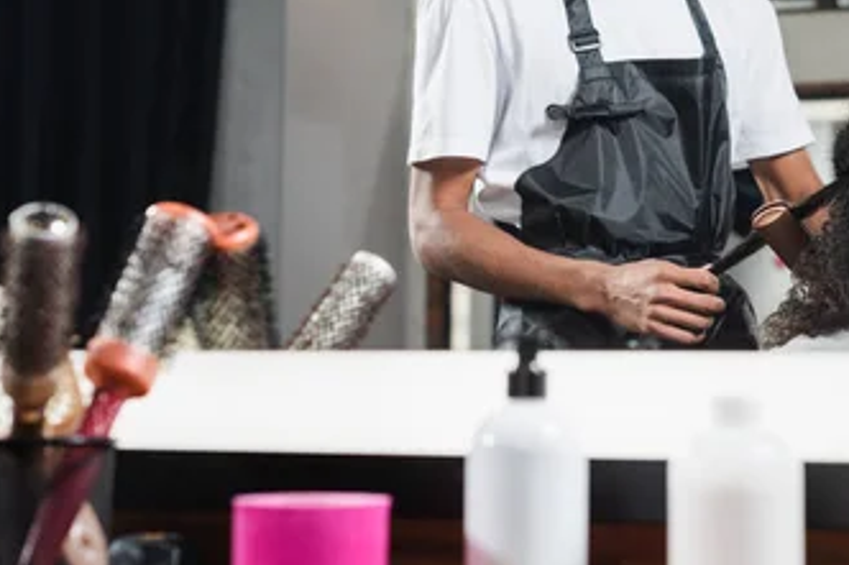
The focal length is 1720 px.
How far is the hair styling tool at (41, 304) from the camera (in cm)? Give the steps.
Edge pixels: (46, 201), (32, 437)
Actual size across the line of sight ≈ 18.8 cm
Apparent size = √((46 - 32)² + (437 - 201)²) = 236 px
Distance = focal length × actual size / apparent size = 1720 × 18.8 / 236 = 137.0 cm
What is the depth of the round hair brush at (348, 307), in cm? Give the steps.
Edge pixels: (380, 255), (311, 350)
Actual size across the line of sight ≈ 12.8 cm
Apparent size = √((380 - 311)² + (350 - 255)²) = 117 px
Distance = focal length × actual size / apparent size = 1720 × 12.8 / 117 = 188.2 cm
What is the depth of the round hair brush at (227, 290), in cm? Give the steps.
Edge pixels: (230, 211), (233, 349)
Actual size across the line of sight ≈ 14.5 cm
Apparent size = √((233 - 230)² + (349 - 211)²) = 138 px
Distance = focal length × actual size / apparent size = 1720 × 14.5 / 138 = 180.7 cm
